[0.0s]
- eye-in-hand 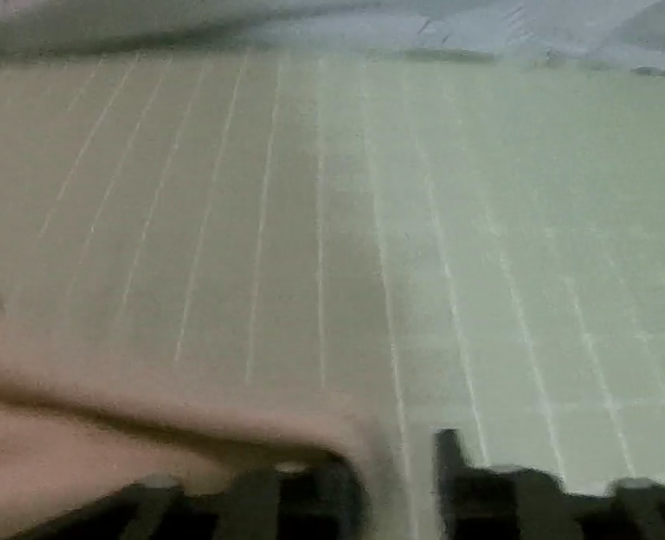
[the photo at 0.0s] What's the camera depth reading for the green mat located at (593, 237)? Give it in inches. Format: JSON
{"answer_in": 15.8}
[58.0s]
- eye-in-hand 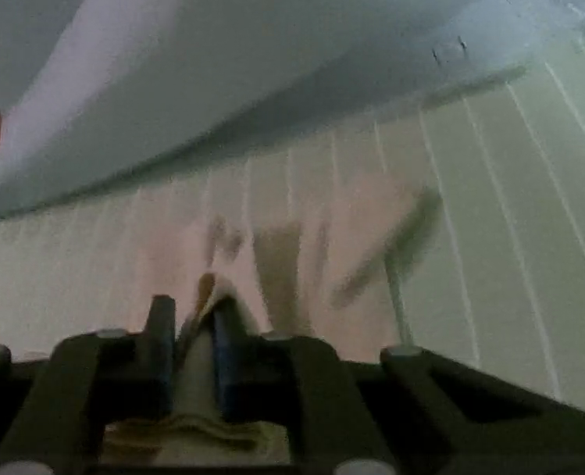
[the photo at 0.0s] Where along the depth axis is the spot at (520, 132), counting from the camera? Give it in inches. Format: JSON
{"answer_in": 19.5}
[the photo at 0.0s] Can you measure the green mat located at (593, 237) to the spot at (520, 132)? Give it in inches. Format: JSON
{"answer_in": 5.4}
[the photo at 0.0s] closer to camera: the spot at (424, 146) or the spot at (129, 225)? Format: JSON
{"answer": "spot at (129, 225)"}
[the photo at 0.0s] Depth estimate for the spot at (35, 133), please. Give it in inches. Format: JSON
{"answer_in": 18.8}
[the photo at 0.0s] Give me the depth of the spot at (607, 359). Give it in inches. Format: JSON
{"answer_in": 12.8}
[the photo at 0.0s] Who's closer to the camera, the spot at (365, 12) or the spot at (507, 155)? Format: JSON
{"answer": "spot at (507, 155)"}
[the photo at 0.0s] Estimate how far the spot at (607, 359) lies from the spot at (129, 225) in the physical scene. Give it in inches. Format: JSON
{"answer_in": 12.7}
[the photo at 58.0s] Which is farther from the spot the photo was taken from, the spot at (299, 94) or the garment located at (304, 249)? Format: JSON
{"answer": "spot at (299, 94)"}
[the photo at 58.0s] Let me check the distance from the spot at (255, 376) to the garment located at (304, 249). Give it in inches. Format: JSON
{"answer_in": 10.6}
